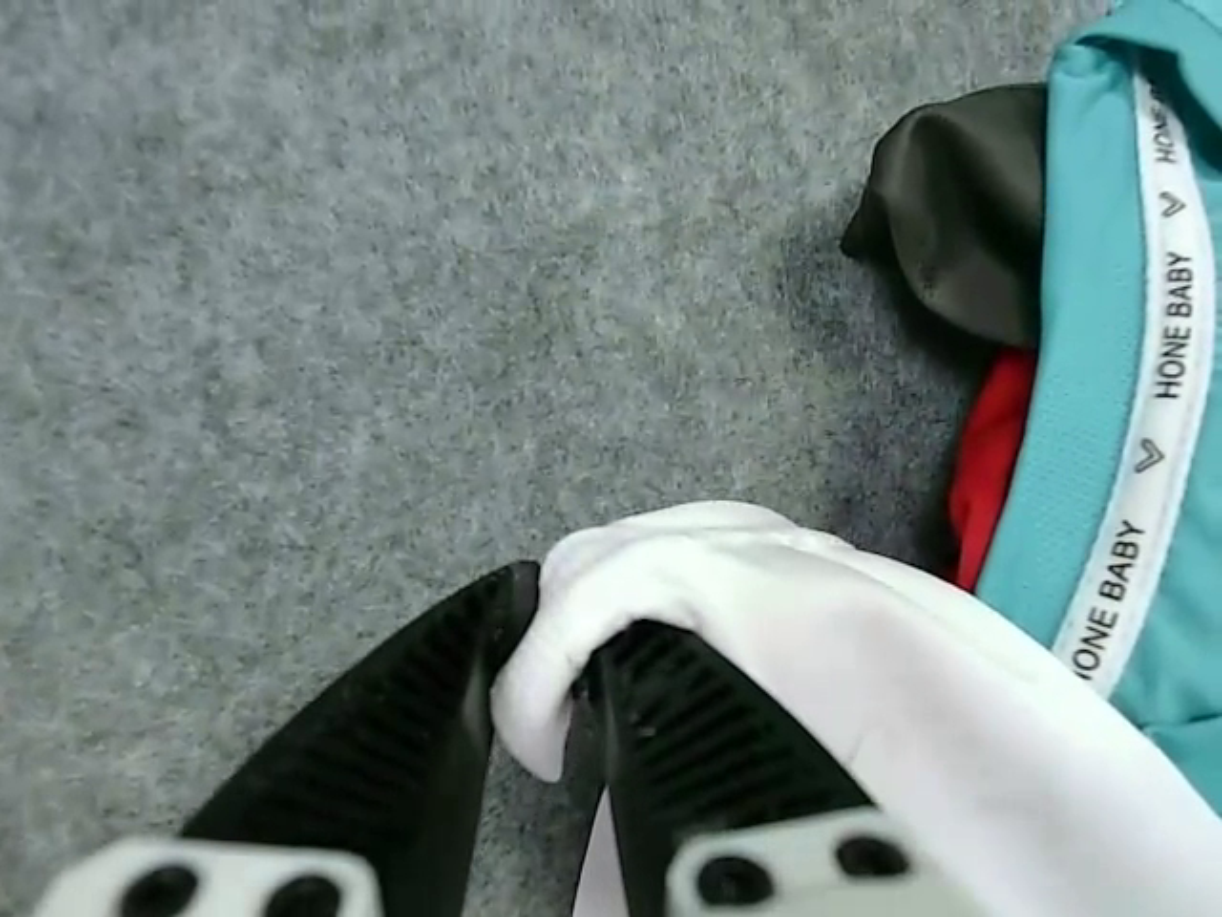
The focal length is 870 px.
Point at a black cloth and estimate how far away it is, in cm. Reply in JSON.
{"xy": [955, 201], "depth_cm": 16.8}
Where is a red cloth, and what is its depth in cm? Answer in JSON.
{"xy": [988, 461], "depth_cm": 16.4}
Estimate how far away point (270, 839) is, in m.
0.077
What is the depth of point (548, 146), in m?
0.178
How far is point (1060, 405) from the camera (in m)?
0.150
